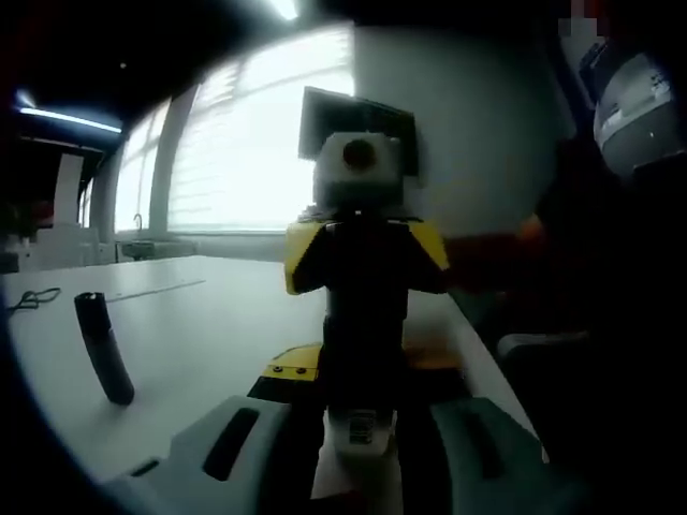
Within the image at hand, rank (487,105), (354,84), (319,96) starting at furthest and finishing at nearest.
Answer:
(354,84), (487,105), (319,96)

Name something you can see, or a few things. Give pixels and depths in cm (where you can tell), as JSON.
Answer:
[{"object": "white table", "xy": [204, 333], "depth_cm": 23.3}, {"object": "cosmetic bottle", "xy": [362, 427], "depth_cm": 8.4}, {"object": "dark tube", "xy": [105, 349]}]

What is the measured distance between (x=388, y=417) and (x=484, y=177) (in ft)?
4.401

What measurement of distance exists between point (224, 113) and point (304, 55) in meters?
0.850

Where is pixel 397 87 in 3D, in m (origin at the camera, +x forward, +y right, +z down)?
(1.188, 0.302, -1.050)

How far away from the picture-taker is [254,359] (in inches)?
7.64

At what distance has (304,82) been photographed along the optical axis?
1344 millimetres

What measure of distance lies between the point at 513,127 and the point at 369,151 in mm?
1477

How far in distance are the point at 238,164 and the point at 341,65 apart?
1.070m

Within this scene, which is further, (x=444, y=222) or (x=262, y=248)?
(x=262, y=248)

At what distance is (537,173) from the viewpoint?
992 mm

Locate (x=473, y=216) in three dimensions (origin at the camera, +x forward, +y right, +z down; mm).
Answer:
(1122, 678, -183)

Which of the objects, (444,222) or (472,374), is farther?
(444,222)

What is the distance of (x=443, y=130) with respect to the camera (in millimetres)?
1134

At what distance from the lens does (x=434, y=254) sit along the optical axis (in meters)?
0.079

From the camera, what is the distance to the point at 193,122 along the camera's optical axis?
1638 millimetres

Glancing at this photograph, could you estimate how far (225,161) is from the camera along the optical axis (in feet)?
4.958

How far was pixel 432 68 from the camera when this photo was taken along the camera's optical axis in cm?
112.2
